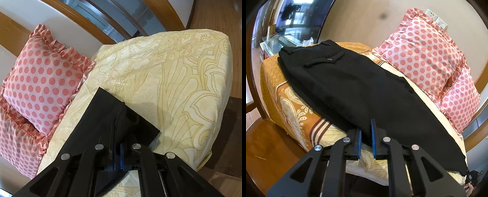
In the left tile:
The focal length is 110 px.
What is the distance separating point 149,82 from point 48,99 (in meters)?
0.39

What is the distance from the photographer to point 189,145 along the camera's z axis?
7.8 centimetres

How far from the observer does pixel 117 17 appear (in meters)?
1.79

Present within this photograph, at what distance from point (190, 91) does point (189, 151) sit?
62 millimetres

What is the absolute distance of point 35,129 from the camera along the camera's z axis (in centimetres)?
47.2

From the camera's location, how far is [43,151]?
15.20 inches

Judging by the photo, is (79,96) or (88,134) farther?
(79,96)

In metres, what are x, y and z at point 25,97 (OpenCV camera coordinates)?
(-0.406, -0.002, 0.337)

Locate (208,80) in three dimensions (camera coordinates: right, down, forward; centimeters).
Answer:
(9.5, -1.9, 8.8)

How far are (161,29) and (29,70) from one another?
4.793 ft

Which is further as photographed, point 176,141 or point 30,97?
point 30,97

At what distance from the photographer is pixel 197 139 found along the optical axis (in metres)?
0.08

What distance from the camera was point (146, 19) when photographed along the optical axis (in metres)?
1.07

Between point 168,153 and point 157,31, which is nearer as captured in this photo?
point 168,153

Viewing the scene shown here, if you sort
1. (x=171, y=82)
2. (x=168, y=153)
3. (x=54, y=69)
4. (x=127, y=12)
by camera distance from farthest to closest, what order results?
(x=127, y=12) → (x=54, y=69) → (x=171, y=82) → (x=168, y=153)

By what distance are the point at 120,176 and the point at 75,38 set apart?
0.65 meters

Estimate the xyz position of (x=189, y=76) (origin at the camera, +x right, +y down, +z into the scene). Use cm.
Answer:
(8.1, -2.5, 10.9)

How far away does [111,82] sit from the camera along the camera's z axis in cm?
22.5

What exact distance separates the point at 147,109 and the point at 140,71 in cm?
7.4

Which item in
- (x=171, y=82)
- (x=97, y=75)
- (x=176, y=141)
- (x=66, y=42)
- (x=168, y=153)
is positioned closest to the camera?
(x=168, y=153)

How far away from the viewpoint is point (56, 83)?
14.40 inches

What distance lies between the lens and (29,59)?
1.053ft

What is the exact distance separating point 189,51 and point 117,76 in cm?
14.4
